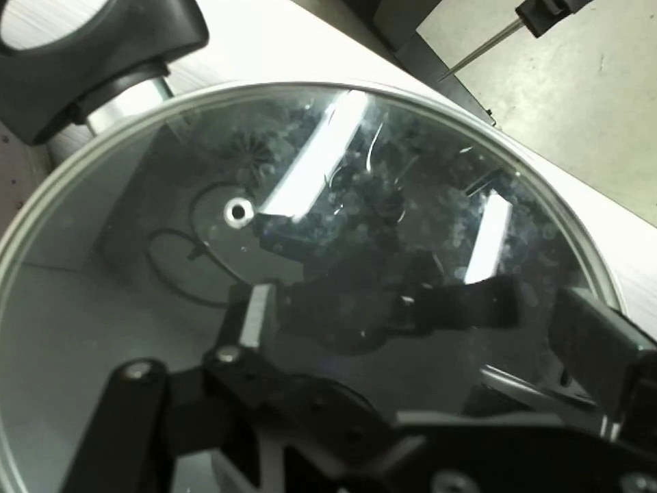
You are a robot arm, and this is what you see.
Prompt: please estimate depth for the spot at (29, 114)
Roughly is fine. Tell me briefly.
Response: The depth of the spot at (29, 114) is 7 inches.

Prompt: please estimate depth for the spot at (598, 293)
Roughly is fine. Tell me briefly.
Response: The depth of the spot at (598, 293) is 8 inches.

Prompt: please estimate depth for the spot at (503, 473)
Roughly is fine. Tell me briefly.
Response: The depth of the spot at (503, 473) is 3 inches.

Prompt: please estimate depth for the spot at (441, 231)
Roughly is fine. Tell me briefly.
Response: The depth of the spot at (441, 231) is 8 inches.

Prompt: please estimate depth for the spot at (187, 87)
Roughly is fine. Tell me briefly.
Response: The depth of the spot at (187, 87) is 11 inches.

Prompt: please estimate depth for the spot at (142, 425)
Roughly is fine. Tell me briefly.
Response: The depth of the spot at (142, 425) is 4 inches.

